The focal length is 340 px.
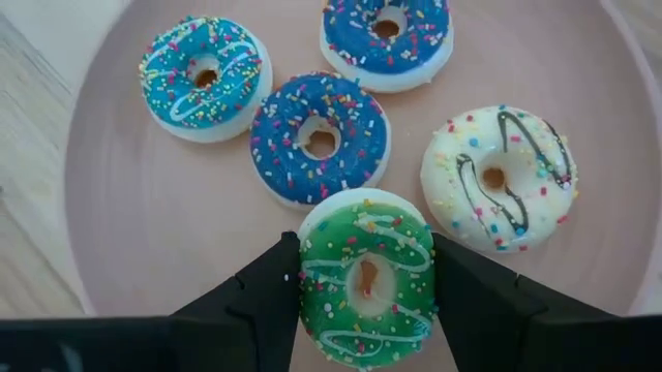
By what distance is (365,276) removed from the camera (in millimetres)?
94

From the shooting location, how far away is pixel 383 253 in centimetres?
9.0

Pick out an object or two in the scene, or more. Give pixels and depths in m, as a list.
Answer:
- green donut [364,279]: 0.094 m
- pink plate [155,207]: 0.118 m

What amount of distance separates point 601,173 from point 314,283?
96 mm

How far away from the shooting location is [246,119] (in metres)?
0.118

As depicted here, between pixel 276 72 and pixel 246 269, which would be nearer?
pixel 246 269

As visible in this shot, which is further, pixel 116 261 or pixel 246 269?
pixel 116 261

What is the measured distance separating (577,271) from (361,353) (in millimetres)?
74

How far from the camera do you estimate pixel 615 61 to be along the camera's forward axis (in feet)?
0.345

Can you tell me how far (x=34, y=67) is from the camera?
149 mm

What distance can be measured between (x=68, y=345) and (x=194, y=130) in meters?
0.089

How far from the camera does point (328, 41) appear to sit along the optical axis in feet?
0.377

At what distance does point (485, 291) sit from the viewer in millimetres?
70

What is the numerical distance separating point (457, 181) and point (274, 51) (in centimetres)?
8.3

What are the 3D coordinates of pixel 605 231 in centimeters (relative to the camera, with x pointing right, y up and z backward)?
(8.5, -1.4, -10.2)

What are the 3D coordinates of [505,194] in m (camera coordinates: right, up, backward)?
(0.053, -0.002, -0.103)

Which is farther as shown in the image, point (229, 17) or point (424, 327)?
point (229, 17)

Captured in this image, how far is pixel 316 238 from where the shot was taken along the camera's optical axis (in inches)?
3.59
